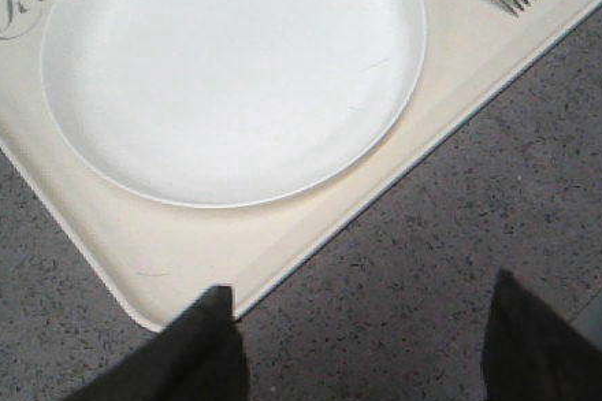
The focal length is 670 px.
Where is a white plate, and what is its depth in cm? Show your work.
Position in the image: (234, 47)
Endpoints: (43, 47), (424, 47)
Apparent size = 424 − 43 = 381 px
Physical size ≈ 18.3 cm
Distance from the camera = focal length × physical size ÷ apparent size = 670 × 18.3 ÷ 381 = 32.2 cm
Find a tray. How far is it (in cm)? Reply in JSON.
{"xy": [155, 252], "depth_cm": 29.7}
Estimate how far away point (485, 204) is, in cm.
30.1
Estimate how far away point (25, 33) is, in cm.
35.1
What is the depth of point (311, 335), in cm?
28.1
